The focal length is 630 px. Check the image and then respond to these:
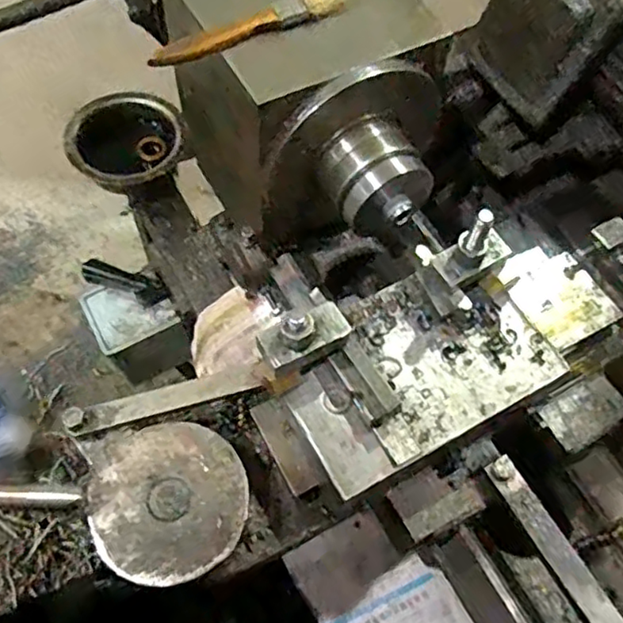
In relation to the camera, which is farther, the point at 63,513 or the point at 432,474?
the point at 63,513

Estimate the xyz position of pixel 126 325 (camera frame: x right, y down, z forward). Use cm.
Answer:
(-21.1, 1.6, 71.5)

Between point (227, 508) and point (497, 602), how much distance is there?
0.621 feet

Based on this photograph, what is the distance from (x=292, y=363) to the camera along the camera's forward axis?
0.384 metres

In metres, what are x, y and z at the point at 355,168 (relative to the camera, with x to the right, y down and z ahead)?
(0.030, -0.099, 0.438)

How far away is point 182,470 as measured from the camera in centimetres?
41.1

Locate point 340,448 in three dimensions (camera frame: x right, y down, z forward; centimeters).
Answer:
(1.8, 8.5, 39.7)

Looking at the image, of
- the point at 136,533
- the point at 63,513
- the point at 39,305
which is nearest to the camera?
the point at 136,533

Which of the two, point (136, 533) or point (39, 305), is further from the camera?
point (39, 305)

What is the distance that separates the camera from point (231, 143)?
0.538 m

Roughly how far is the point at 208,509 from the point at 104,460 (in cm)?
7.7

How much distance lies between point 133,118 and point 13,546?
0.892m

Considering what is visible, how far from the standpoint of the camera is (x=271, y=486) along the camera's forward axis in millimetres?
437

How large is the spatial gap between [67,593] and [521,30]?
0.672 metres

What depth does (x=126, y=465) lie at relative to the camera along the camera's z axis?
414mm

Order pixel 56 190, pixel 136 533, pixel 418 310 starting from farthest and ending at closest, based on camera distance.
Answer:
pixel 56 190
pixel 418 310
pixel 136 533

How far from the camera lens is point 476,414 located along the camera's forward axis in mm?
410

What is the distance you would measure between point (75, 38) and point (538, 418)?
5.232ft

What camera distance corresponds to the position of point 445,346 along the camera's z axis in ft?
1.417

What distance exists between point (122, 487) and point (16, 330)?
47.19 inches

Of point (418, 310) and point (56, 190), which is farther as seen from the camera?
point (56, 190)

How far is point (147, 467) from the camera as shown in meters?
0.414

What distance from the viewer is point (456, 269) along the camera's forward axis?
1.366 feet
